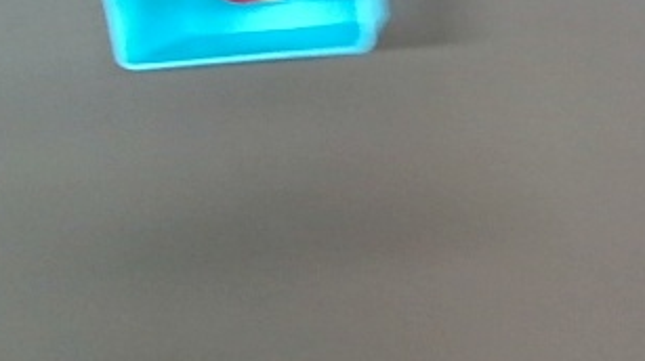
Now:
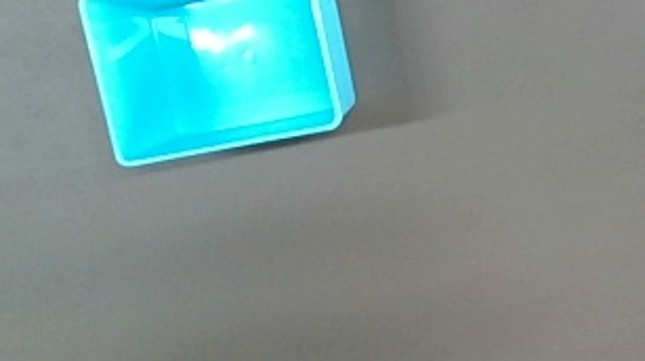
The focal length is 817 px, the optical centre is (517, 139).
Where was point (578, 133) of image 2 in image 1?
[626, 75]
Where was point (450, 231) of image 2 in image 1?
[475, 167]
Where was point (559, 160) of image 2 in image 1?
[602, 103]
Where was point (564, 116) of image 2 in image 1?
[612, 55]
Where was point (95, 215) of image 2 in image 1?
[94, 112]
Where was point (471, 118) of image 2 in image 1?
[510, 48]
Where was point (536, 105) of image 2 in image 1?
[583, 41]
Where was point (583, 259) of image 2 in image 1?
[614, 210]
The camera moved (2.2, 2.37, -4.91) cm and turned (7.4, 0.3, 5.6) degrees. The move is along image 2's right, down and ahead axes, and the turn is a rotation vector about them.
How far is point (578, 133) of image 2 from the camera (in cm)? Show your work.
Match in image 1: (626, 75)
Lens distortion: small
Without the rotation = (626, 75) rotated by (-7.4, -0.3, -5.6) degrees = (620, 170)
Shift in x = 620 - 578 = 42 px
Pixels from centre = 620 - 517 = 103 px
Depth = (focal length * move right - pixels from centre * move ahead) / shift = (817 * 2.2 - 103 * (-4.91)) / 42 = (1797.4 - (-505.73)) / 42 = 2303.13 / 42 = 54.8 cm
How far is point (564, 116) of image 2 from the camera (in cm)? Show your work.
Match in image 1: (612, 55)
Lens distortion: small
Without the rotation = (612, 55) rotated by (-7.4, -0.3, -5.6) degrees = (604, 152)
Shift in x = 604 - 564 = 40 px
Pixels from centre = 604 - 517 = 87 px
Depth = (focal length * move right - pixels from centre * move ahead) / shift = (817 * 2.2 - 87 * (-4.91)) / 40 = (1797.4 - (-427.17)) / 40 = 2224.57 / 40 = 55.6 cm
